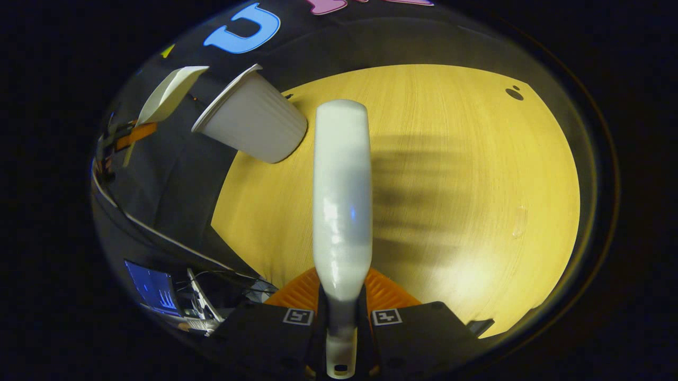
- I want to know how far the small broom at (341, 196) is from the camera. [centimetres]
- 9.1 cm
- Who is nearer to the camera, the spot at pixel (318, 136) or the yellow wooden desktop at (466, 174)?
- The spot at pixel (318, 136)
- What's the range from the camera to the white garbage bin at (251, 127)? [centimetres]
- 29.3 cm
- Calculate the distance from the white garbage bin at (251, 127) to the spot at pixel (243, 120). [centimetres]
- 2.8 cm
